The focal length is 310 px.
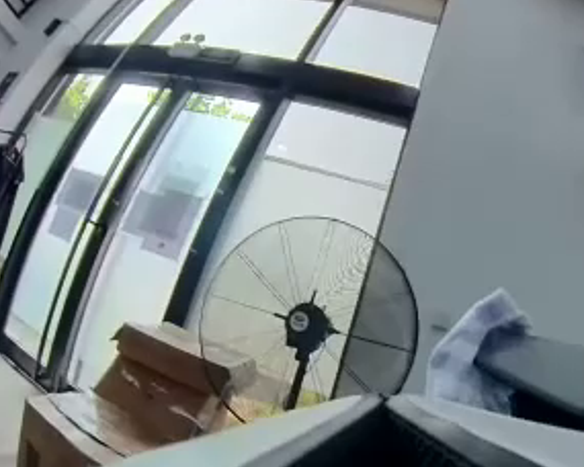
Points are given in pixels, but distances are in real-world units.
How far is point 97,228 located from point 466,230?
2.277 m

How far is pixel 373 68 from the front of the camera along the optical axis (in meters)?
2.174

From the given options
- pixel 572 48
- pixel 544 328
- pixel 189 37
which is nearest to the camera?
pixel 544 328

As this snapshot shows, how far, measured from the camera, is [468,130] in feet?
4.901

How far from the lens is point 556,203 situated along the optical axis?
1261 millimetres

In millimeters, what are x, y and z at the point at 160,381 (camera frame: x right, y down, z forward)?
(-552, 582, 1199)

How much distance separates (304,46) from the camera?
2.289m

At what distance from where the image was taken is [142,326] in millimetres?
1310

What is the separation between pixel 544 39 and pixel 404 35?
1.154 metres

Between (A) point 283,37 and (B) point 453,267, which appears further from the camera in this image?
(A) point 283,37

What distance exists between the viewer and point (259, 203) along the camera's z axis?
197.3cm

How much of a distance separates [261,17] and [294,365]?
113.38 inches

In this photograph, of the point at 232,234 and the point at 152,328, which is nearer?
the point at 152,328

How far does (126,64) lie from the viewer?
2.571 meters

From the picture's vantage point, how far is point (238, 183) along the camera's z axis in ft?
6.547

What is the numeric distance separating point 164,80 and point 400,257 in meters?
2.338

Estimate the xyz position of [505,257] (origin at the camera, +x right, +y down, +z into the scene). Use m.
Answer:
(1.008, 0.110, 1.240)

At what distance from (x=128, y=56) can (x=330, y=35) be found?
1799mm

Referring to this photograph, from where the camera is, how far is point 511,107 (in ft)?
4.909

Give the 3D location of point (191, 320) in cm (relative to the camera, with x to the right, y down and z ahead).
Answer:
(-58.1, 48.3, 176.6)

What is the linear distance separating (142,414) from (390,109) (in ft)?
7.141

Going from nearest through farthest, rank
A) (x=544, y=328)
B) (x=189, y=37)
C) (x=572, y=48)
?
(x=544, y=328), (x=572, y=48), (x=189, y=37)

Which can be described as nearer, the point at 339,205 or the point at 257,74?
the point at 339,205
